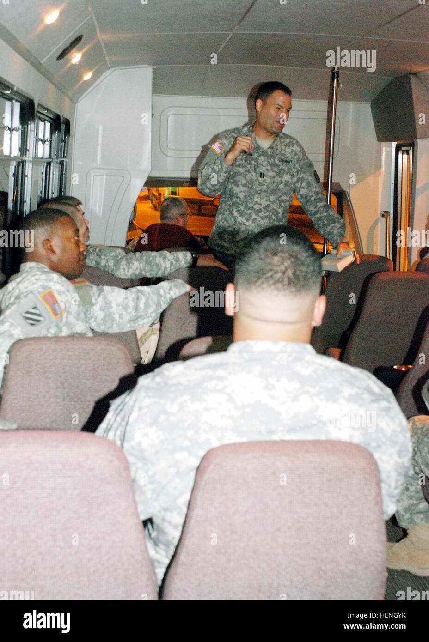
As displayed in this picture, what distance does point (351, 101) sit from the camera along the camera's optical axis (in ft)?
20.1

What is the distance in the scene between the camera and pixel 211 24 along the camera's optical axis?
397 centimetres

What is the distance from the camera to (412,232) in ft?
18.8

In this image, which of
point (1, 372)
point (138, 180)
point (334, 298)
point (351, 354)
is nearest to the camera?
point (1, 372)

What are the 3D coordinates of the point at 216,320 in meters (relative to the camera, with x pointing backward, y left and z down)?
(-2.90, -0.01, 0.00)

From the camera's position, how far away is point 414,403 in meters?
2.58

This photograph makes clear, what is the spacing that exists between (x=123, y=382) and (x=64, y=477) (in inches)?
27.2

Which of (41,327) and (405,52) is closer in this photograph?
(41,327)

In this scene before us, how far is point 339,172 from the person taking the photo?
247 inches

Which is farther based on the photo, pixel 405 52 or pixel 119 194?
pixel 119 194

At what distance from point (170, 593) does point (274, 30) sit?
151 inches

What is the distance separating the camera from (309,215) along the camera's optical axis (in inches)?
160

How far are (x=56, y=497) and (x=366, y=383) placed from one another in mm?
676

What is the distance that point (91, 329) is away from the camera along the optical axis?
296 cm

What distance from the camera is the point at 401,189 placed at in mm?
6137

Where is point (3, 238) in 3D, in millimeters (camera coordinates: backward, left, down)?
(-3803, 1320, -520)

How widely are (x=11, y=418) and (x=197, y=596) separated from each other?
32.8 inches

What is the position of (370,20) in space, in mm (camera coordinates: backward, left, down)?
(-3742, -965, -1855)

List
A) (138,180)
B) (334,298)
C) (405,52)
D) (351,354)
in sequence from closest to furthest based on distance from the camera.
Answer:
(351,354) < (334,298) < (405,52) < (138,180)

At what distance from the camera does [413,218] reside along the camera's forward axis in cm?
569

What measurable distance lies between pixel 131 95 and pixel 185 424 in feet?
16.4

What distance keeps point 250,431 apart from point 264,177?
2.82 metres

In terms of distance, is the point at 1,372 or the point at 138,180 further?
the point at 138,180
